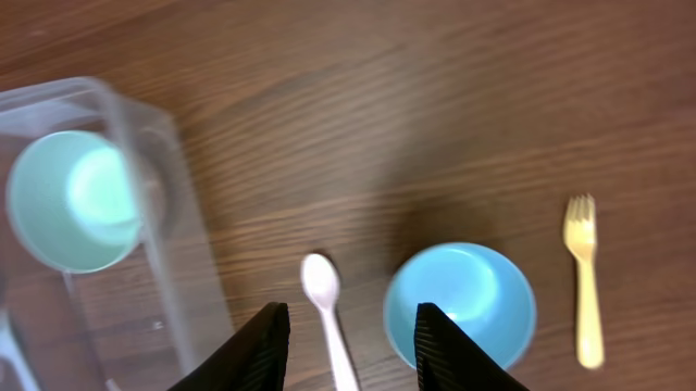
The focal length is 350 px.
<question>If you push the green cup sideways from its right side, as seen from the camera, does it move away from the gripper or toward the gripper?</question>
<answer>Away from the gripper.</answer>
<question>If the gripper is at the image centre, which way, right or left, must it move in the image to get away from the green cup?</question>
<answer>Right.</answer>
